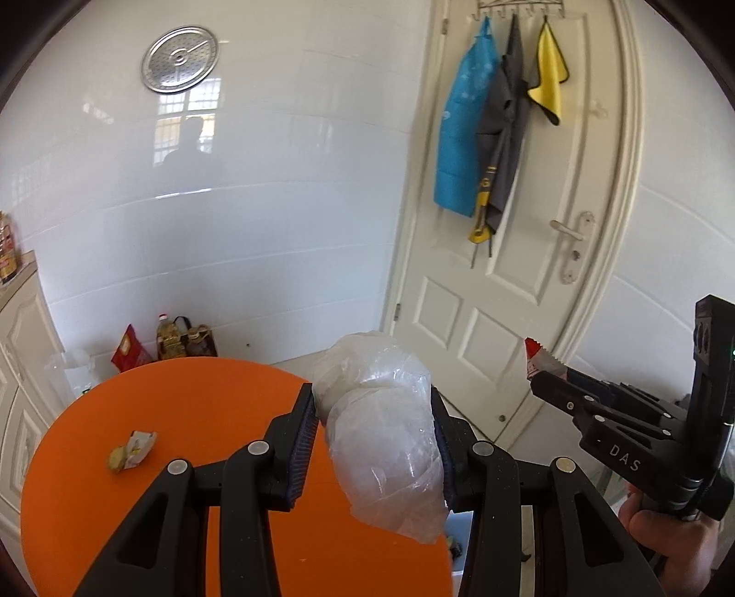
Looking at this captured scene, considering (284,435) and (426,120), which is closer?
(284,435)

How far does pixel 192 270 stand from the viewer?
0.864 meters

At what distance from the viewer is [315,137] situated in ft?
2.697

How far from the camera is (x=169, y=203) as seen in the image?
28.36 inches

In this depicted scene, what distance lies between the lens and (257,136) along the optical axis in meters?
0.742

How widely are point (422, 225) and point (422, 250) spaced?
0.110 m

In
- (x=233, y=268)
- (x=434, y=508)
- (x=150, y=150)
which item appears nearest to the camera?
(x=434, y=508)

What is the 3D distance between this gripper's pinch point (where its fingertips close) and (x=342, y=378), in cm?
2.9

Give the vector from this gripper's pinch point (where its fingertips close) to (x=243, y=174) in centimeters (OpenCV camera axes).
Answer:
(-38.8, -45.2, 65.7)

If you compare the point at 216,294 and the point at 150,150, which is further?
the point at 216,294

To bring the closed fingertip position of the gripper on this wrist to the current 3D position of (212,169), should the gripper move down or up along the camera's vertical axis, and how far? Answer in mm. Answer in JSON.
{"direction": "up", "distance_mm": 459}

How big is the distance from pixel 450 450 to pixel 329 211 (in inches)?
39.13

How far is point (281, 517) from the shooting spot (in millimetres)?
220

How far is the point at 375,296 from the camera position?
4.132ft

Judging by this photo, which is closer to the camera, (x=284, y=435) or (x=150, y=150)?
(x=284, y=435)

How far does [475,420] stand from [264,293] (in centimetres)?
106.8

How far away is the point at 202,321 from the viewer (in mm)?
967

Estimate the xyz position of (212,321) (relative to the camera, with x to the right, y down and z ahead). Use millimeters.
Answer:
(-579, 59, 984)

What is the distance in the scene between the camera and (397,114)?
87.7cm

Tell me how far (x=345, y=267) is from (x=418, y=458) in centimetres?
106.9

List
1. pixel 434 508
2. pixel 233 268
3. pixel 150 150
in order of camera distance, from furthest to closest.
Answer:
1. pixel 233 268
2. pixel 150 150
3. pixel 434 508

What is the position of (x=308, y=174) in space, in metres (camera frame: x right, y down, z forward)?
(-0.189, -0.439, 0.879)

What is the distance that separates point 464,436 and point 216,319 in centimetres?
108.7

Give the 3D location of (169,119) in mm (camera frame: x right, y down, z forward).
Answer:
(-595, -564, 581)

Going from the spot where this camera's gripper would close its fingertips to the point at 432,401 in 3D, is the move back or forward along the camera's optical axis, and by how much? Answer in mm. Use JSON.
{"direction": "back", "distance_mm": 29}

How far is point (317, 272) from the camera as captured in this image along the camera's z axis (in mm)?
1084

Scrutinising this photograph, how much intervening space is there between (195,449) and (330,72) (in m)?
1.039
